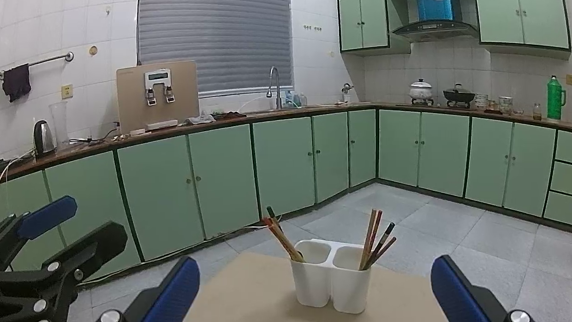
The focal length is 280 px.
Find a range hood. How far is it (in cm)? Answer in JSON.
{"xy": [423, 29], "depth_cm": 210.9}
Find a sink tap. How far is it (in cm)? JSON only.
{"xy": [274, 69], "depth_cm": 215.6}
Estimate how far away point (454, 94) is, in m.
2.174
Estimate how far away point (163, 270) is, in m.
1.446
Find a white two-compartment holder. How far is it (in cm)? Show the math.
Location: (328, 273)
Edges: (292, 271), (369, 280)
Size in pixels = sqrt((369 - 292)**2 + (280 - 271)**2) = 78 px
Physical size ~ 14.1 cm
Depth = focal length * physical size / size in pixels = 280 * 14.1 / 78 = 50.6 cm
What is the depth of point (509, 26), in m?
1.543
